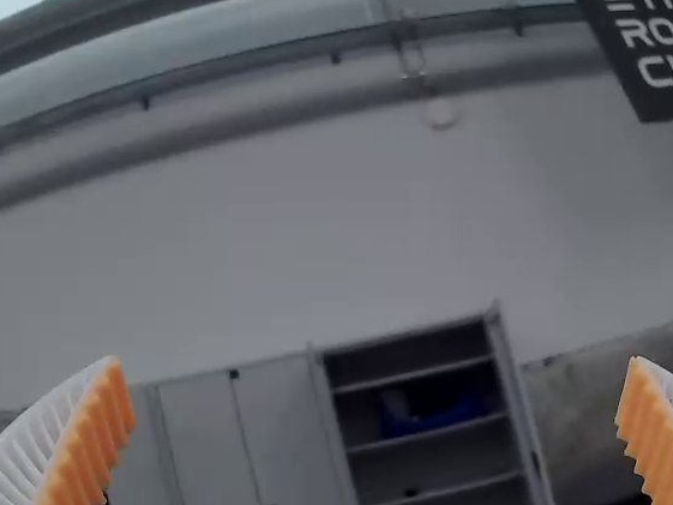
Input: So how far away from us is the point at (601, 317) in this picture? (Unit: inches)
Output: 158.9 in
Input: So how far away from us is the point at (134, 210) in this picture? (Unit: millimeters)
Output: 4484 mm
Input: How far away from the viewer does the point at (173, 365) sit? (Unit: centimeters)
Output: 403.1 cm
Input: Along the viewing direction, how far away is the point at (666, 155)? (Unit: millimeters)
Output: 4404 mm
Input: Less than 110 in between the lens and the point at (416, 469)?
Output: Nope
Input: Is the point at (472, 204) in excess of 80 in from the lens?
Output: Yep
